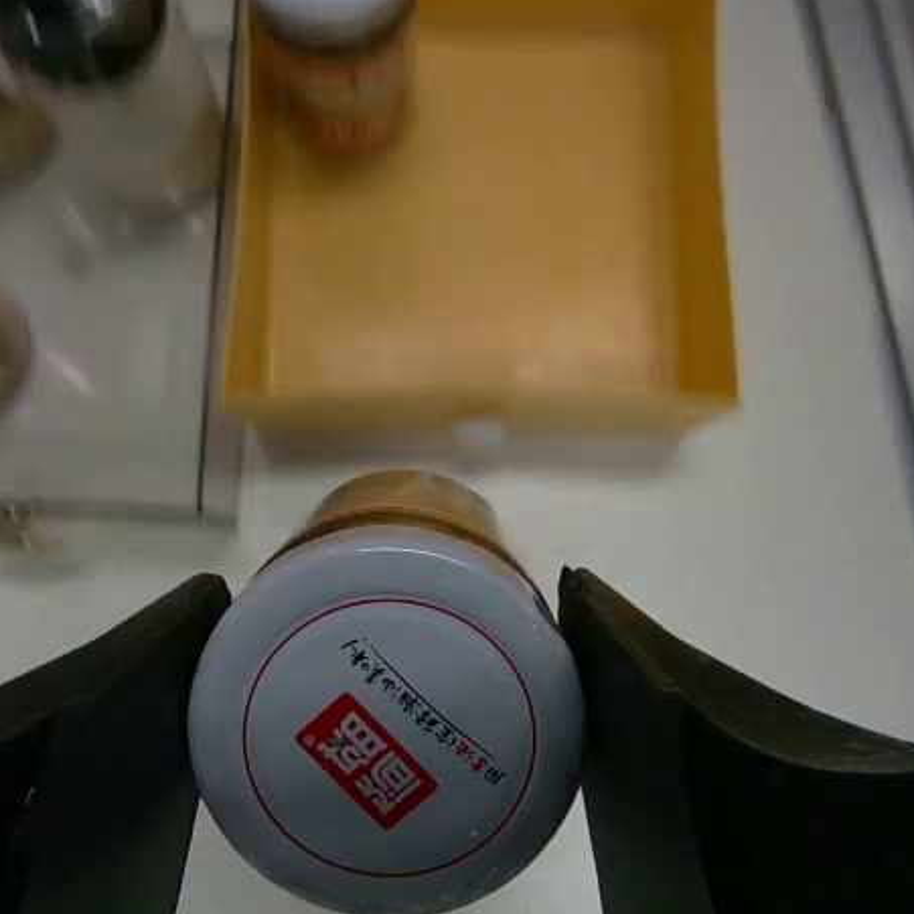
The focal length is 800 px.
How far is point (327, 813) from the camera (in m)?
0.116
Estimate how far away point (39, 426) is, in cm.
33.8
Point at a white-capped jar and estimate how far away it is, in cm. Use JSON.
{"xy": [386, 726], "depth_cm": 11.5}
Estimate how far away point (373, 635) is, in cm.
11.3
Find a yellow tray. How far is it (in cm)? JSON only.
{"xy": [471, 236], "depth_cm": 35.0}
